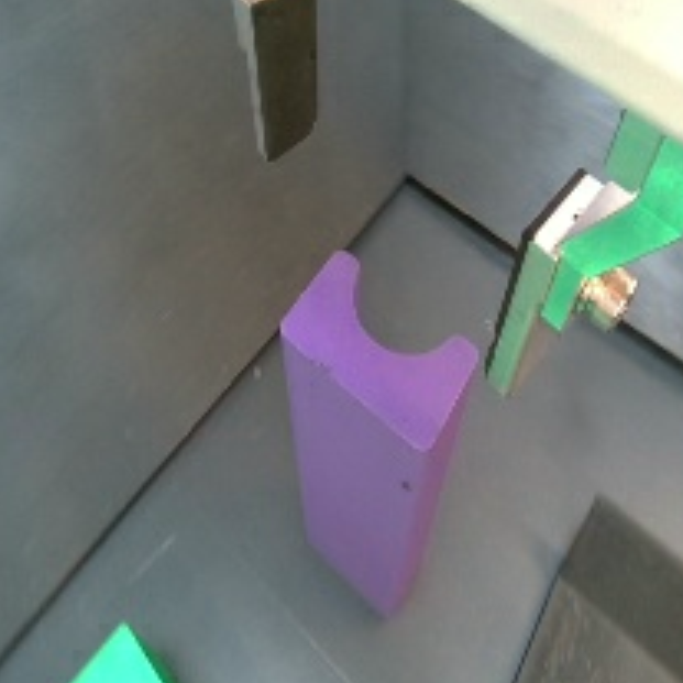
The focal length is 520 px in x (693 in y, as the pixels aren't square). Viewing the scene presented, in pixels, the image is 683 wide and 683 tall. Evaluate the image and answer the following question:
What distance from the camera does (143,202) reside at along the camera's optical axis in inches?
11.76

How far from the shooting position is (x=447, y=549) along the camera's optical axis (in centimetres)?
29.1

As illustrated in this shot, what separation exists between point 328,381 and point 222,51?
22.5 cm

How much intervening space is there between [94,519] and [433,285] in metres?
0.25

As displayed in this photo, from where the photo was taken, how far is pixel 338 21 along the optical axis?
37.5 cm

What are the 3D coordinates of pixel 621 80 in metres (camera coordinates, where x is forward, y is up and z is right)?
(0.065, 0.025, 0.036)

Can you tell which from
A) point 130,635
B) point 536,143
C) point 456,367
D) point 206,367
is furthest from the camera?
point 536,143

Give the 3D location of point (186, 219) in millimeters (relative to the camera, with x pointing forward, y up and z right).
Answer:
(313, 55, -93)

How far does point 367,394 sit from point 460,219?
0.27 m

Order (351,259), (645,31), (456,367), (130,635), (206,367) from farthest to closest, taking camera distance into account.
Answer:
(206,367)
(130,635)
(351,259)
(456,367)
(645,31)

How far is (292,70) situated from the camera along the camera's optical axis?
15.6 centimetres

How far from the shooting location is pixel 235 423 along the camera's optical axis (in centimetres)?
32.7

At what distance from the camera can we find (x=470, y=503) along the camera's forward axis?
30.3cm

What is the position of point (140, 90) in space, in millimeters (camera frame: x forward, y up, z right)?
(297, 108, -115)

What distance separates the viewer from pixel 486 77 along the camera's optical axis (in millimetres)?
385

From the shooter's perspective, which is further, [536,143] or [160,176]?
[536,143]

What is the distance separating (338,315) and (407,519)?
0.06 metres

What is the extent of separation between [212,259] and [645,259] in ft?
0.94

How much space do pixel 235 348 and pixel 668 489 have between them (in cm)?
27.3

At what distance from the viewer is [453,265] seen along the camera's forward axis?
385 millimetres

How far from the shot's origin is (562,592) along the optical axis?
273 mm

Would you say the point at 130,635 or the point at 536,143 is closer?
the point at 130,635

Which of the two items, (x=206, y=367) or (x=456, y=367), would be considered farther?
(x=206, y=367)
